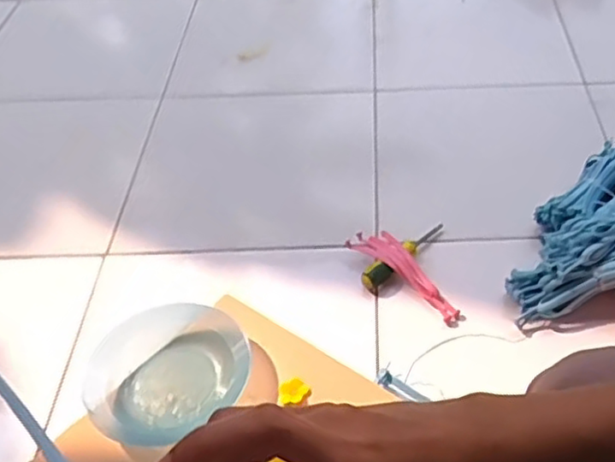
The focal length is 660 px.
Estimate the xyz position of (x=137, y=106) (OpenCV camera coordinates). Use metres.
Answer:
(-0.293, -0.216, 1.237)

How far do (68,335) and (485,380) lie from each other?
55.5cm

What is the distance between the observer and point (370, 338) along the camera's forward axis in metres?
0.847

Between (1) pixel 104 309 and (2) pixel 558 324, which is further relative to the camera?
(1) pixel 104 309

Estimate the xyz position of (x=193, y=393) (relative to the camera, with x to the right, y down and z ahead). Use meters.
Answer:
(-0.090, 0.132, 0.545)

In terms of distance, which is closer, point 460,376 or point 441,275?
point 460,376

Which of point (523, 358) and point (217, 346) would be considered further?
point (523, 358)

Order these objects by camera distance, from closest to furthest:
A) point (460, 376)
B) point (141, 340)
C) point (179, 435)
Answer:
point (179, 435) < point (141, 340) < point (460, 376)

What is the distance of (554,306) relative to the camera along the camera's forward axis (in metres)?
0.806

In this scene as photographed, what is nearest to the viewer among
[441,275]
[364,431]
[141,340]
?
[364,431]

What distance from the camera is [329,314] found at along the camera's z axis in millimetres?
889

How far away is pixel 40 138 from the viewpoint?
48.63 inches

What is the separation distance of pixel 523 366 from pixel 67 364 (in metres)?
0.596

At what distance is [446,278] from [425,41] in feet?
1.801

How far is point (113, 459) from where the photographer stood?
0.511 meters

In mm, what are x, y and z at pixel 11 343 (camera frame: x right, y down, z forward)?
(-390, 153, 943)

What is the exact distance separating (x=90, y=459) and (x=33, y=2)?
4.132 feet

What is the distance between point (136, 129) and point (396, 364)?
2.256ft

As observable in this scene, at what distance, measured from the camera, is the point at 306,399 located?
0.528 meters

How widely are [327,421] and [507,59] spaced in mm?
1067

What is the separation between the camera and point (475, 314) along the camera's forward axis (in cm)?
83.4

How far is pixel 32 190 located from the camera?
126.9 centimetres

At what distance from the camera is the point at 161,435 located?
1.712ft
